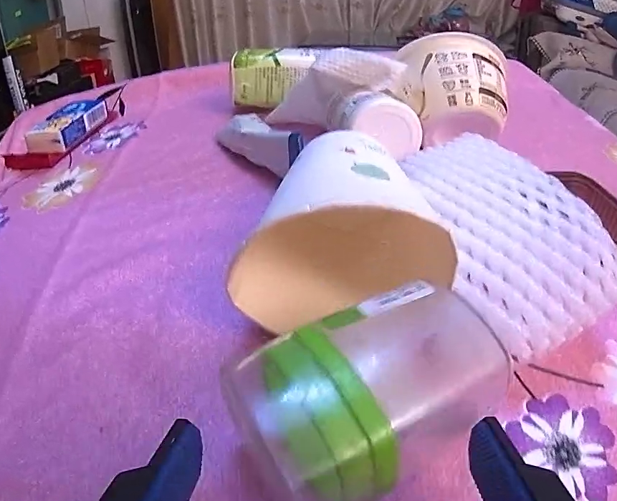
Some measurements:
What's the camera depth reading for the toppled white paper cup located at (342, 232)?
I'd say 14.4 centimeters.
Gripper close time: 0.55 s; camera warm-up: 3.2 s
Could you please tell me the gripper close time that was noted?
0.55 s
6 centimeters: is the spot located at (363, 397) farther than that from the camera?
yep
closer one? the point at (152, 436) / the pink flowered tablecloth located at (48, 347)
The point at (152, 436) is in front.
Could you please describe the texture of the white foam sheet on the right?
It has an open, net-like texture with rows of raised bumps and small gaps.
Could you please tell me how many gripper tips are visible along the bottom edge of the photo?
There are two dark gripper tips along the bottom edge.
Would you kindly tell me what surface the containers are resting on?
A pink cloth with a flower print
